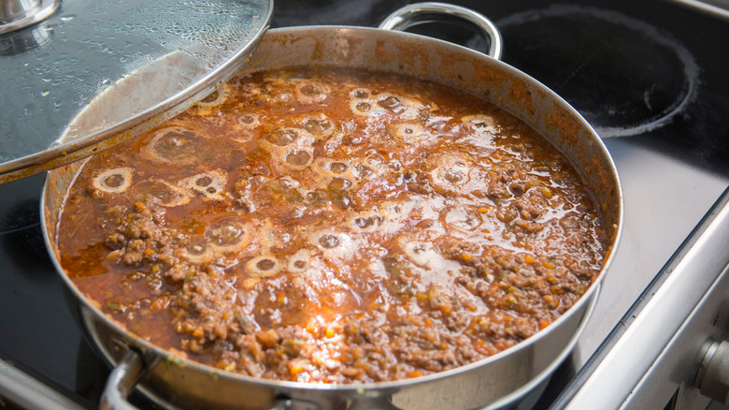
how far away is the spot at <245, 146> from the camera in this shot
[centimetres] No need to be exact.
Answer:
53cm
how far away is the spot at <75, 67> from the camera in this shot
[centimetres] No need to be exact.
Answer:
44cm
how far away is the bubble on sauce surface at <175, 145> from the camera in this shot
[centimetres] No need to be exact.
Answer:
52cm
